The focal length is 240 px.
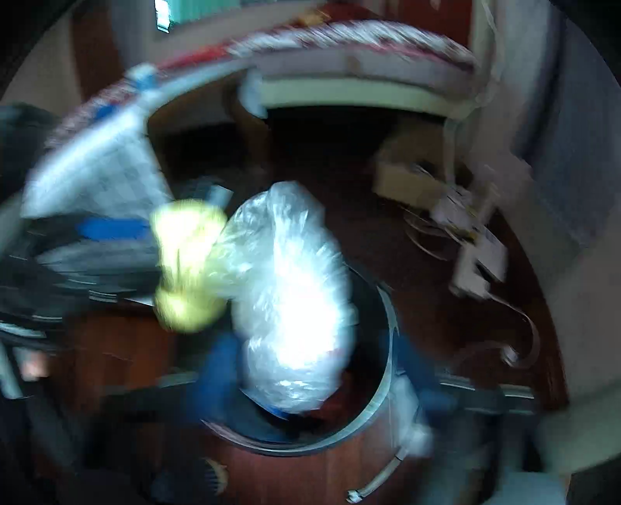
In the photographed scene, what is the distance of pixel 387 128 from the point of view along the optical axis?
0.823 m

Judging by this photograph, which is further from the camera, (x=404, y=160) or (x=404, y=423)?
(x=404, y=160)

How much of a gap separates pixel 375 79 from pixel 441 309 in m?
0.686

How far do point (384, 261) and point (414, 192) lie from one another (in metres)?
0.253

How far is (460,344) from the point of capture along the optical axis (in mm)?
434

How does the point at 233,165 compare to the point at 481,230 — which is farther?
the point at 233,165

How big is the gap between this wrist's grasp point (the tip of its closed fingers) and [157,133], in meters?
0.226

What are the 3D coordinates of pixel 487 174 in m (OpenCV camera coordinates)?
(0.592, -0.316, 0.605)

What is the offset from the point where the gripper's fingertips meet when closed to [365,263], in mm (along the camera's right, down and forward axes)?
(129, -47, 450)

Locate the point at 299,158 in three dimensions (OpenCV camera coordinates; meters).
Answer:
(-0.052, -0.435, 0.887)

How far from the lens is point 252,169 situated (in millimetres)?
692

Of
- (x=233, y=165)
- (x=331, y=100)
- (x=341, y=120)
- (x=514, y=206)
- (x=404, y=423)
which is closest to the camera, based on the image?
(x=404, y=423)

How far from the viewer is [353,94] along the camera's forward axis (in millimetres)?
604

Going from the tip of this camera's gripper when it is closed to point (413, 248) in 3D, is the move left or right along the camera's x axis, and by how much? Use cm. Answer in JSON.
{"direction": "right", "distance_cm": 26.7}

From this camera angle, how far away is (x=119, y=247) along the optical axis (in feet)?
0.864

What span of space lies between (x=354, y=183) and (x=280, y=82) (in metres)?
0.425

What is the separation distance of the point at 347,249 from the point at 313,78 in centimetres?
53.4

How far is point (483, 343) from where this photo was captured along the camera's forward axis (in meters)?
0.425

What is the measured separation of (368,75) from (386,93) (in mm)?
88

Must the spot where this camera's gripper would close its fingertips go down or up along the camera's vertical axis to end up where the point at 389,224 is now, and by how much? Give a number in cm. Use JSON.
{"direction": "up", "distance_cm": 15.9}

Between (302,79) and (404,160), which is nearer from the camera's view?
(302,79)

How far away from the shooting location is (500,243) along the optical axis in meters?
0.555

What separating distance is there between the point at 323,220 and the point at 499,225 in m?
0.576

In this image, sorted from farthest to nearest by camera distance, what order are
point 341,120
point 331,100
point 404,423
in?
point 341,120 → point 331,100 → point 404,423

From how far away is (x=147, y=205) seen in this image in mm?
208

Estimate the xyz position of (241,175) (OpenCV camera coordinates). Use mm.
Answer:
(-226, -291, 690)

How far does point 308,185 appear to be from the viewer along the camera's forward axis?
0.773 m
